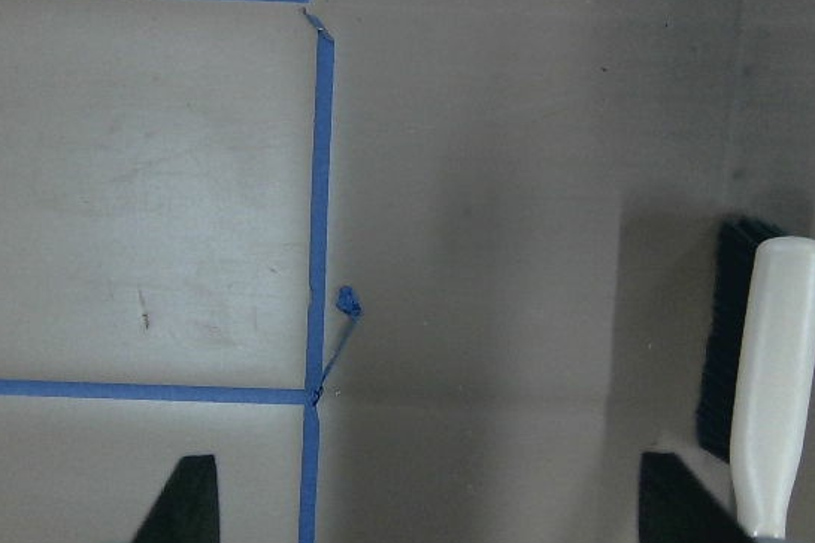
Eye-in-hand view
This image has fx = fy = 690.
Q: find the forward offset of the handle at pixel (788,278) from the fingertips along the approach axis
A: 19.9cm
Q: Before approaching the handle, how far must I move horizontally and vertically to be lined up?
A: 20.0cm to the right; 0.7cm up
